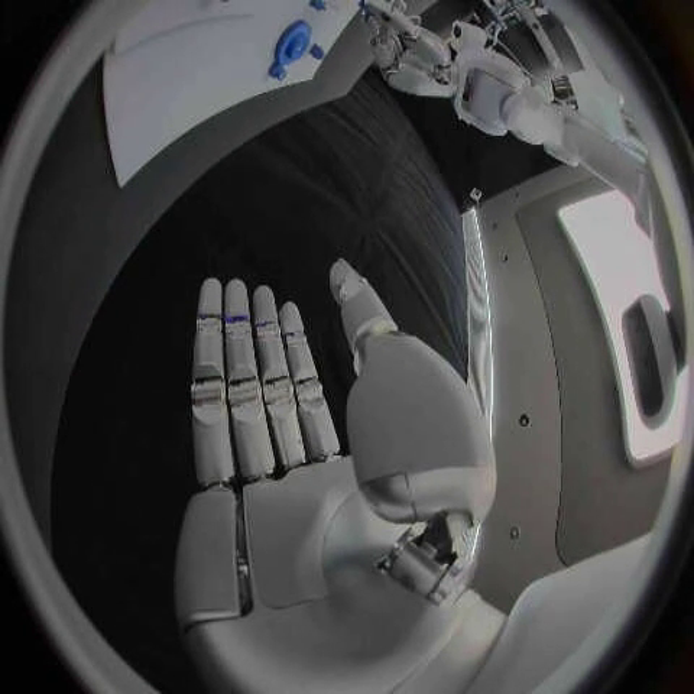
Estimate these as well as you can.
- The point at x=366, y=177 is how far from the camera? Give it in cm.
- 116.9 cm
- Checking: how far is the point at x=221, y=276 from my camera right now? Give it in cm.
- 53.6 cm
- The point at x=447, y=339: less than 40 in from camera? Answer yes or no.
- no
